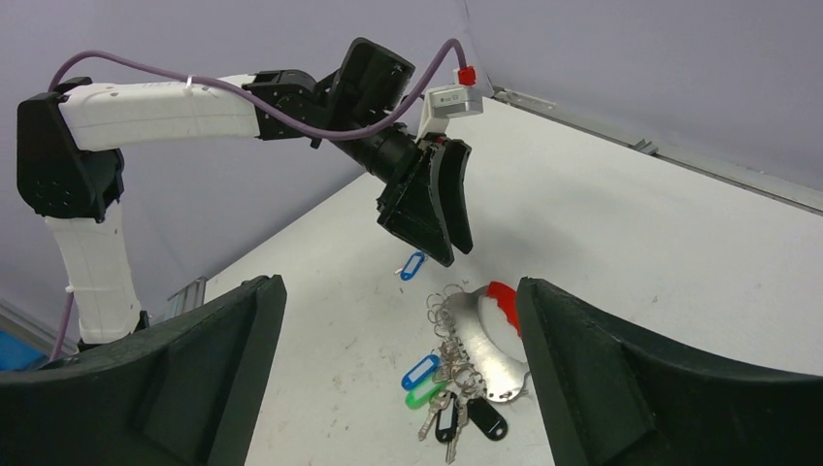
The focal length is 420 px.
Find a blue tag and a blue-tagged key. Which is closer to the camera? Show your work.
Blue tag: at (407, 276), depth ~ 57.9 cm
Blue-tagged key: at (415, 376), depth ~ 45.0 cm
Depths: 45.0 < 57.9
Closer: blue-tagged key
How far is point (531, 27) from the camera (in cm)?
66.2
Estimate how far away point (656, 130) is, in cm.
55.5
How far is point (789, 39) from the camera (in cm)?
34.0
